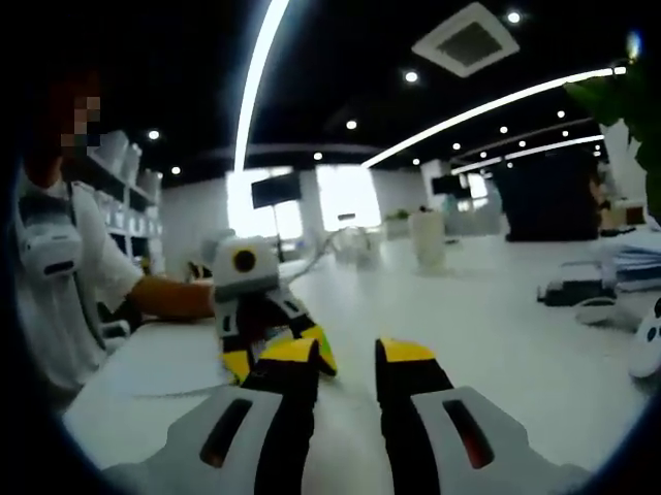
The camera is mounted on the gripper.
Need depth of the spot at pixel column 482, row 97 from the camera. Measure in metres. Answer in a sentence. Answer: It's 2.73m away.
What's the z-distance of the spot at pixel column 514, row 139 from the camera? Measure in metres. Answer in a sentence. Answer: Its depth is about 3.93m.
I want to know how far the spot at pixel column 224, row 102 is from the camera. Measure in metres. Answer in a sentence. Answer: That's 2.42m.
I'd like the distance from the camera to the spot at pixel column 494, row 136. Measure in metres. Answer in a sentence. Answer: It's roughly 4.35m from the lens.
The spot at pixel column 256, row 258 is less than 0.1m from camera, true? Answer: no
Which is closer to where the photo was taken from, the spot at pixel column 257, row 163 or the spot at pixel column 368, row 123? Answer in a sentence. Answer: The spot at pixel column 368, row 123 is nearer.
